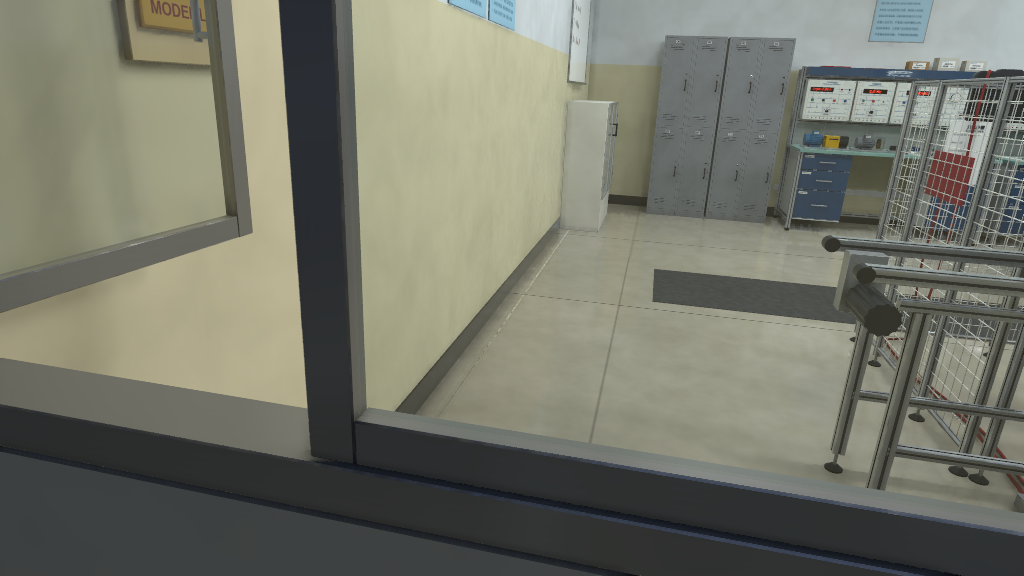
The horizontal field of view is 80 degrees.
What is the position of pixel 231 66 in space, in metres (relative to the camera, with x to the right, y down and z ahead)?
(-0.426, -0.337, 0.930)

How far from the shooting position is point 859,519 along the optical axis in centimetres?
35.2

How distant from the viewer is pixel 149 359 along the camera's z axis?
1.073 m

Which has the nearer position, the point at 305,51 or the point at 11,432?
the point at 305,51

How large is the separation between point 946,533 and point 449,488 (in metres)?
0.292

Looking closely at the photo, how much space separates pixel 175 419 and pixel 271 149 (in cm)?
100.0

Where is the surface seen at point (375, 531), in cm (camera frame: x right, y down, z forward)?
(-9.5, 16.9, 42.5)

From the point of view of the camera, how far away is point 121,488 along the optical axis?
1.546 feet

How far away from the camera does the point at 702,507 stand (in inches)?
14.69

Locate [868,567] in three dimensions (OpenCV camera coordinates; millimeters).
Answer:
(206, 162, 354)

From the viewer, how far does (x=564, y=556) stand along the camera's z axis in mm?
400

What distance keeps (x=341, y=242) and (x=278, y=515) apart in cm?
21.3

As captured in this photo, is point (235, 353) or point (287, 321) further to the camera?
point (287, 321)

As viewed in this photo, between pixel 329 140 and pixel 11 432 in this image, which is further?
pixel 11 432

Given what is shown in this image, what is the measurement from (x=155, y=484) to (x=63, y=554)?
0.139m

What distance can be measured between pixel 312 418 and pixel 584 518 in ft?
0.640

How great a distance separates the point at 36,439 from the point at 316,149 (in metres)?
0.352

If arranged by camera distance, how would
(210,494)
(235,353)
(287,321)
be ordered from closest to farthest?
(210,494) → (235,353) → (287,321)

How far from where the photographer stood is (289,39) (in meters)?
0.346

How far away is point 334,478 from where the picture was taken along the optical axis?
42.6 cm

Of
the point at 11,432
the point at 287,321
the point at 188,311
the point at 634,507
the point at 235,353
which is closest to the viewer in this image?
the point at 634,507

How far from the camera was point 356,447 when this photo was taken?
0.421m

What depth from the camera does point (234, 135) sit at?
0.954 meters
